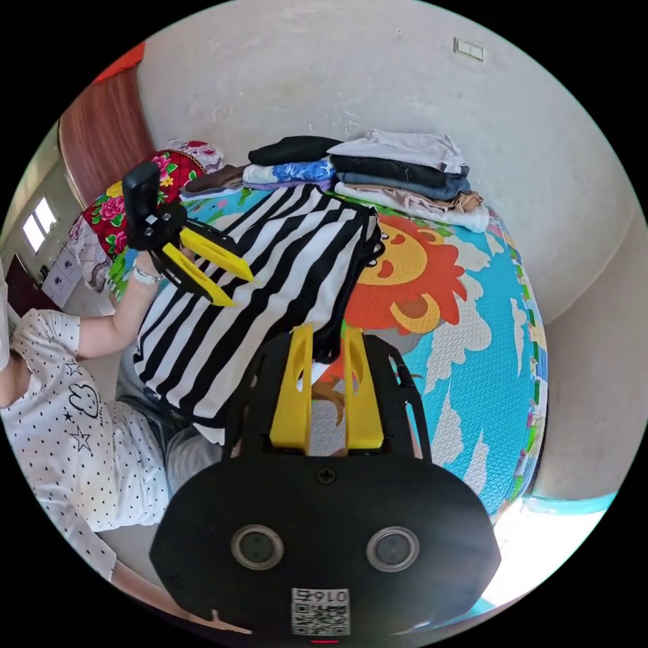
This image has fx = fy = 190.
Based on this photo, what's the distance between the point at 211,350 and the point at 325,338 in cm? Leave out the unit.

23.6

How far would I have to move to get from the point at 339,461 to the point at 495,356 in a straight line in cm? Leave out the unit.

43.3

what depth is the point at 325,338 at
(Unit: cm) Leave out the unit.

33.8

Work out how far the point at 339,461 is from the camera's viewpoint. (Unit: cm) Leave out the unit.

4.9

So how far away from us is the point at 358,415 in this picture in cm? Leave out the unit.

6.8

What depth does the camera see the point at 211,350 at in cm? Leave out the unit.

34.9

